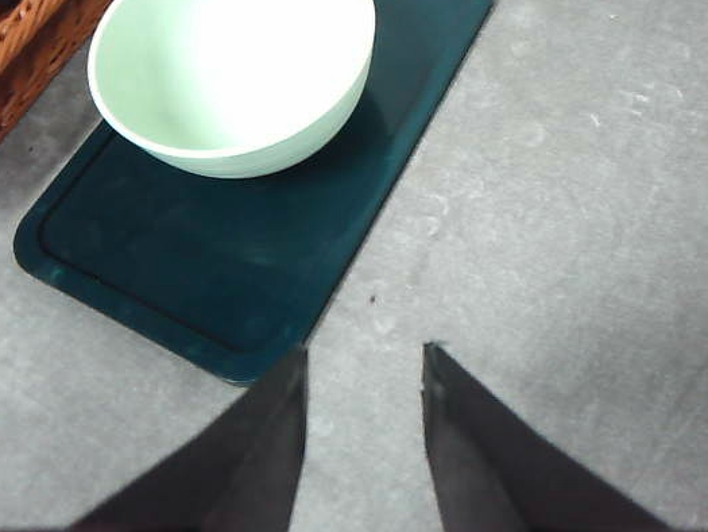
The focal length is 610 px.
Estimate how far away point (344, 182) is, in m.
0.307
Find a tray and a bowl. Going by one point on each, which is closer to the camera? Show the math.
Tray: at (224, 270), depth: about 29.2 cm
Bowl: at (231, 54), depth: about 32.8 cm
Compare the depths: 29.2 < 32.8
Answer: tray
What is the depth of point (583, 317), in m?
0.267
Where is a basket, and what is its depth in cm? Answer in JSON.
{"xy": [23, 45], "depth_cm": 30.3}
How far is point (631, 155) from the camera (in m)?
0.298
